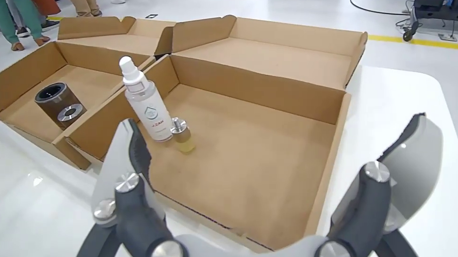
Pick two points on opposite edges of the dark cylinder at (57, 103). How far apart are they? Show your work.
Actual size ≈ 5.0 cm
Opposite edges: (46, 114), (71, 91)
Size in the image = √((71 - 46)² + (114 - 91)²) = 34 px
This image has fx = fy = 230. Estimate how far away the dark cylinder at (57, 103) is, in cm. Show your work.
Distance = focal length · actual size / size in the image = 230 · 5.0 / 34 = 33.8 cm
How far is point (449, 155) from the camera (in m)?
0.29
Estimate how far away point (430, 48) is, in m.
1.59
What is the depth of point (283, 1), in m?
2.53
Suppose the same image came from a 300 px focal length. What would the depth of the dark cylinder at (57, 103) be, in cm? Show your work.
Distance = focal length · actual size / size in the image = 300 · 5.0 / 34 = 44.1 cm
